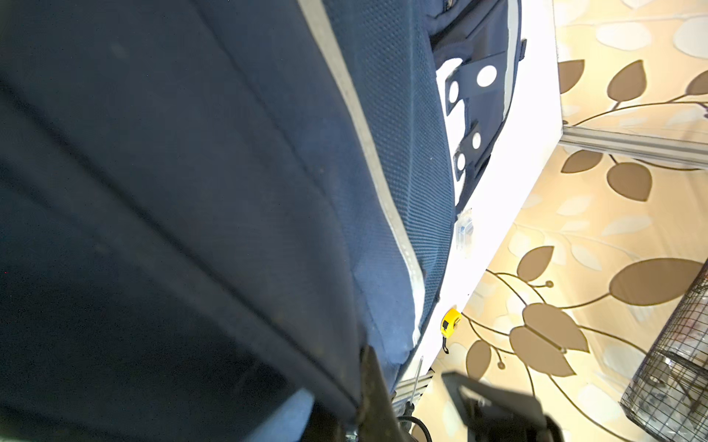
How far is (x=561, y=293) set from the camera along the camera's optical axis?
0.60m

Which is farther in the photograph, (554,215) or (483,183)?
(554,215)

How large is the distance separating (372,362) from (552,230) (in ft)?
2.50

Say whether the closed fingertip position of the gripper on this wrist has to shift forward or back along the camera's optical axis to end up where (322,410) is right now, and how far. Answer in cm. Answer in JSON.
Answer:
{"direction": "back", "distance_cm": 3.2}

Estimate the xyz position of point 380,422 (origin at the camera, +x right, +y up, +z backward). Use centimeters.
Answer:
(0.7, -4.6, -6.1)

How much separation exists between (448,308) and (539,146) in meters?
0.41

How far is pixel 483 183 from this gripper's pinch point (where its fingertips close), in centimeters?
45.7

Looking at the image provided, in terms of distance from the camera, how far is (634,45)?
0.41 meters

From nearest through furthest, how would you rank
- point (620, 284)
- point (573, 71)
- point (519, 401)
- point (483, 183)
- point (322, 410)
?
point (322, 410)
point (519, 401)
point (483, 183)
point (573, 71)
point (620, 284)

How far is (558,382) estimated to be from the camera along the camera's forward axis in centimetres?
56.2

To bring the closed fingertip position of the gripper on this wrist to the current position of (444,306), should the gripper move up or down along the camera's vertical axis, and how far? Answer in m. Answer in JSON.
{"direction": "down", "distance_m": 0.135}

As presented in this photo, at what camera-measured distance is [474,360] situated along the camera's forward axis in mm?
679

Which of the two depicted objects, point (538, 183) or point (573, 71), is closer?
point (573, 71)

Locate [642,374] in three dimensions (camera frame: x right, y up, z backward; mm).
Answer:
(500, -249, -426)

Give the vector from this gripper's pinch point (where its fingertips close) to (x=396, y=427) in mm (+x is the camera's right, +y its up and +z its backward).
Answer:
(11, 4, 34)

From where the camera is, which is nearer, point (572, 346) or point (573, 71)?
point (573, 71)

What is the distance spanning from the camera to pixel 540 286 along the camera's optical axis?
2.067 feet

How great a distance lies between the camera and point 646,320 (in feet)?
1.66

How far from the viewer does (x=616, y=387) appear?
50.6 centimetres

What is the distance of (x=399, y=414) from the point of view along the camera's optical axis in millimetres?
649

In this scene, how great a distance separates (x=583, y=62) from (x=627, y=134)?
0.773 ft

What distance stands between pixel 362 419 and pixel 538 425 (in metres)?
0.23

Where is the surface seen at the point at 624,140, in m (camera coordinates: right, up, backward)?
(0.633, 0.177, -0.575)

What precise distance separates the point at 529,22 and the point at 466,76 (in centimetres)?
28.7

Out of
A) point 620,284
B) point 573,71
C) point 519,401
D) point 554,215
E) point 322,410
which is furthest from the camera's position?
point 554,215

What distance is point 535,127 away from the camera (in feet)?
1.69

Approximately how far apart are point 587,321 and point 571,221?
22.4cm
